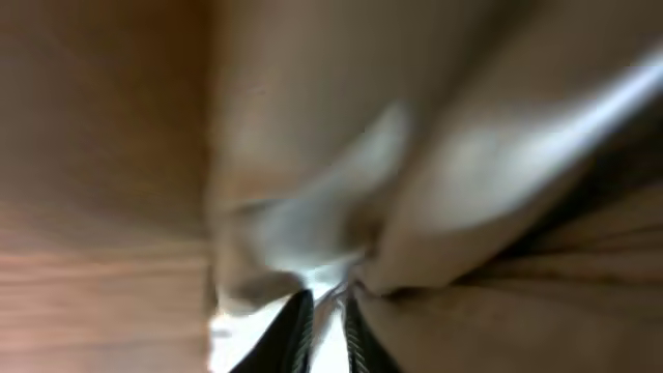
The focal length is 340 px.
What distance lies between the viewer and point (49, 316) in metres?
0.111

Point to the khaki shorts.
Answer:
[445, 155]

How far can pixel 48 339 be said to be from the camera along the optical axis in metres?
0.126
